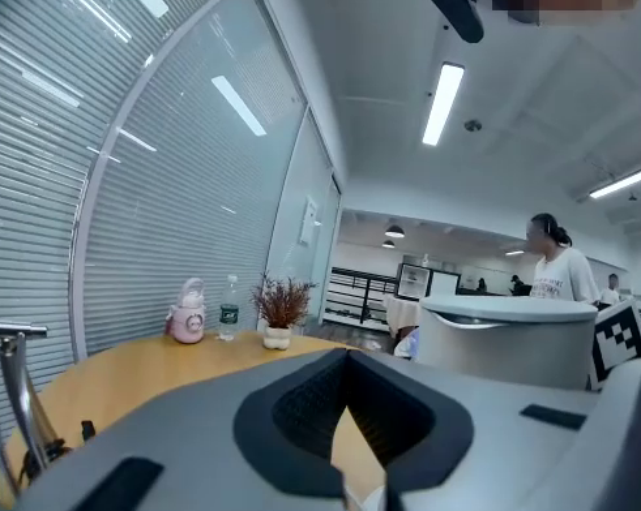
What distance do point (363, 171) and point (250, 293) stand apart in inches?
122.54

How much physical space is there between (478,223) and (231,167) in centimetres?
376.0

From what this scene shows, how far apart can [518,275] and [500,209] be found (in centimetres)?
225.5

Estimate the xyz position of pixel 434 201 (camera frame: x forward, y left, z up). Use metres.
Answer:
(3.073, -1.996, 0.978)

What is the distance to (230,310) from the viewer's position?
66.6cm

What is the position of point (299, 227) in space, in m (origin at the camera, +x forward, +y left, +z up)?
(1.863, 0.200, 0.266)

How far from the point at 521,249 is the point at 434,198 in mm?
3167

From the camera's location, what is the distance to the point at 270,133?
3.686ft

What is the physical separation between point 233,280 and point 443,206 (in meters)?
3.534

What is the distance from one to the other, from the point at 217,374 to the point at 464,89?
11.701 ft

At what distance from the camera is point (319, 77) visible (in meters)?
1.495

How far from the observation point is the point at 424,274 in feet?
7.974

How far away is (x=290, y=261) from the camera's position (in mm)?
1801

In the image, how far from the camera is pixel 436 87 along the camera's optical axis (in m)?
1.292

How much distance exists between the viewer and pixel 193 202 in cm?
74.6

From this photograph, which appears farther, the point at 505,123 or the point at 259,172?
the point at 505,123

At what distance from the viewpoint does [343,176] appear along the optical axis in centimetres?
315.9

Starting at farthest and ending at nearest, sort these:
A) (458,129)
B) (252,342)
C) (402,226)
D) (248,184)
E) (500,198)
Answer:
(402,226), (500,198), (458,129), (248,184), (252,342)

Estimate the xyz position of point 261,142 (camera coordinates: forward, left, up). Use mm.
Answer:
(1067, 359, 664)

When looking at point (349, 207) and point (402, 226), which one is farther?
point (402, 226)

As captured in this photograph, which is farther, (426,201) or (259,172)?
(426,201)

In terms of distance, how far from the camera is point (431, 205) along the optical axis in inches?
121.20

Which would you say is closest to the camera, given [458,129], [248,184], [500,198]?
[248,184]
